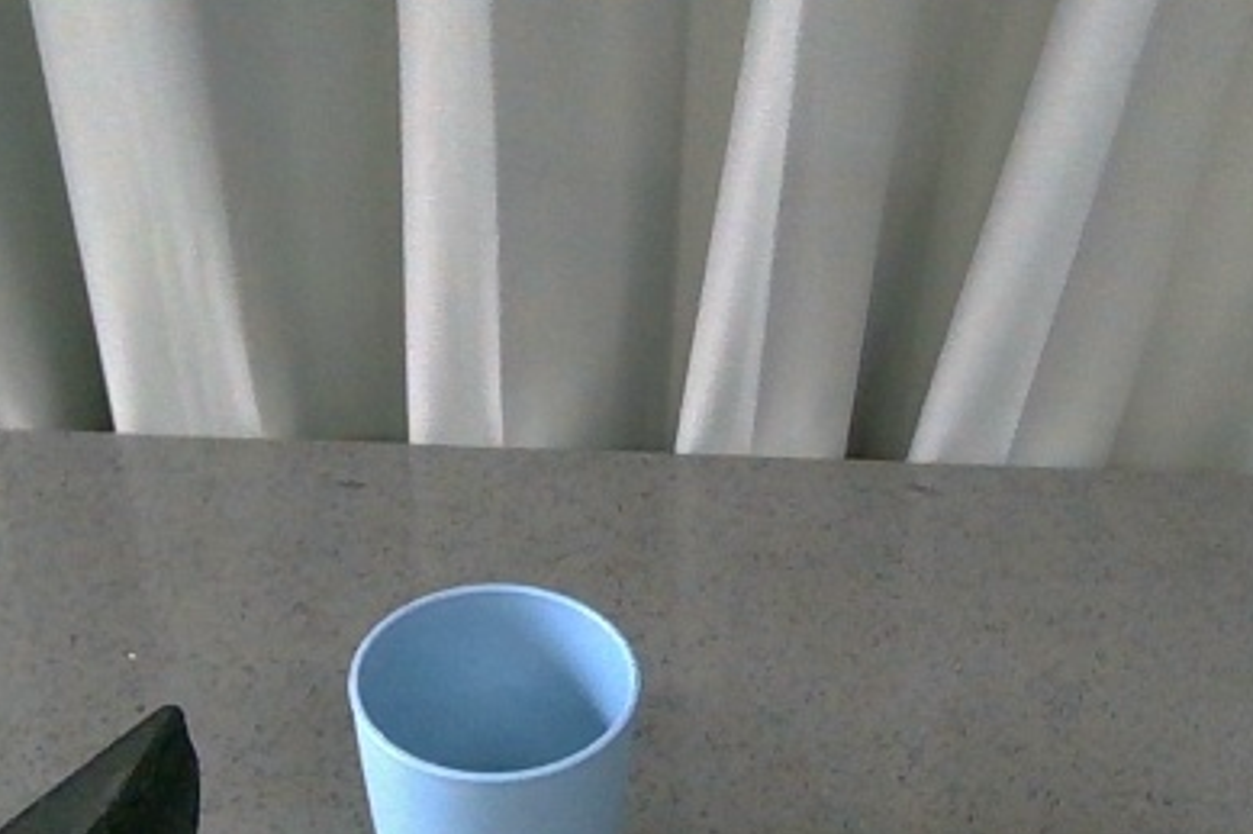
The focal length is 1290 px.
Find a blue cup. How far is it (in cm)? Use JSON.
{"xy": [491, 690], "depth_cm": 39.4}
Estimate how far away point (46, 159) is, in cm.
60.5
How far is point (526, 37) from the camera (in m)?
0.535
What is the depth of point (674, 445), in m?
0.667
